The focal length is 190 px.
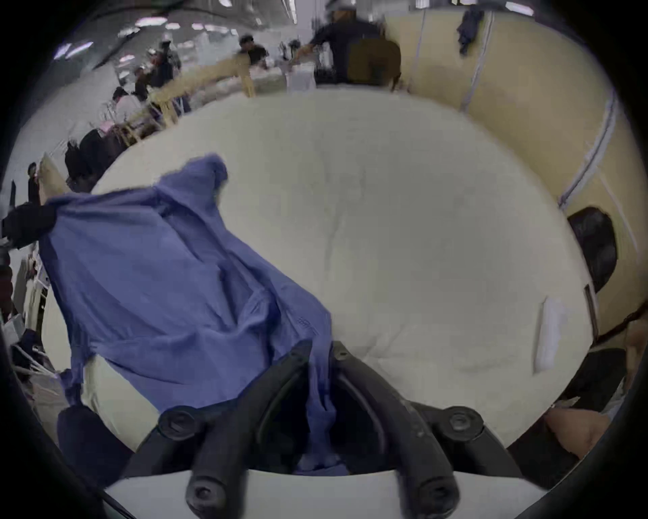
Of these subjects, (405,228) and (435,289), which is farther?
(405,228)

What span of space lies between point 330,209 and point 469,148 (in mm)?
547

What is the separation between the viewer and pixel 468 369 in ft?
0.504

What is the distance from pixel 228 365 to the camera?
0.450 feet

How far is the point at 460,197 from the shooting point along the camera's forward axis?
11.34 inches

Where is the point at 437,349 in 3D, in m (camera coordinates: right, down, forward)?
(0.123, 0.097, 0.171)

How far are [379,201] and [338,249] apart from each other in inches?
4.32

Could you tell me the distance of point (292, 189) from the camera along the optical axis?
0.292m

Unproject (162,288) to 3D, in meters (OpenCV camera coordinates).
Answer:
(-0.188, 0.033, 0.168)

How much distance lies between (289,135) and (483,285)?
1.622ft

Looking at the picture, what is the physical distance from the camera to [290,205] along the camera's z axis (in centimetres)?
27.3

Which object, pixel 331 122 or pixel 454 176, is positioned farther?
pixel 331 122

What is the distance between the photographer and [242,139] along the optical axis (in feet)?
1.340

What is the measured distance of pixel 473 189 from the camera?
30.5cm

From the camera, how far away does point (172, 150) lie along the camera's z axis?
0.451m

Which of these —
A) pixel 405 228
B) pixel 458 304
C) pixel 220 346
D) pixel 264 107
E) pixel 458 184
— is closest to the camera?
pixel 220 346

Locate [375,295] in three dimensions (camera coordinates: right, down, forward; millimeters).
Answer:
(56, 39, 204)

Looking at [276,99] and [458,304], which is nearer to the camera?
[458,304]

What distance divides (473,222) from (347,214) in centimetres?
22.2

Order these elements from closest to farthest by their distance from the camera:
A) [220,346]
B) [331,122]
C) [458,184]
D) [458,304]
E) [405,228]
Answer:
[220,346] < [458,304] < [405,228] < [458,184] < [331,122]

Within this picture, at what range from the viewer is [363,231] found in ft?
0.811

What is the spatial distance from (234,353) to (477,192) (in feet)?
1.575

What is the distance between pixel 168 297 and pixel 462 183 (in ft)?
1.735
